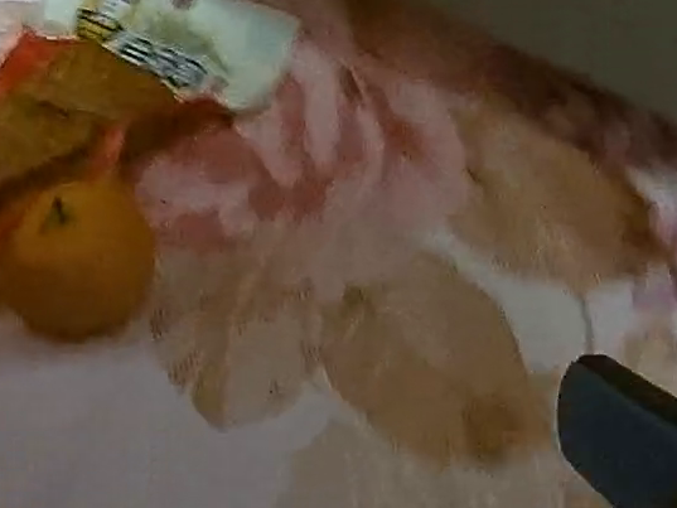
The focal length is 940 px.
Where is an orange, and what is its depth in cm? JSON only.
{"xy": [77, 257], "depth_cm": 19.9}
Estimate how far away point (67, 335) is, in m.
0.203
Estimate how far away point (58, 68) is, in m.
0.258
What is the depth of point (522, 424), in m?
0.200
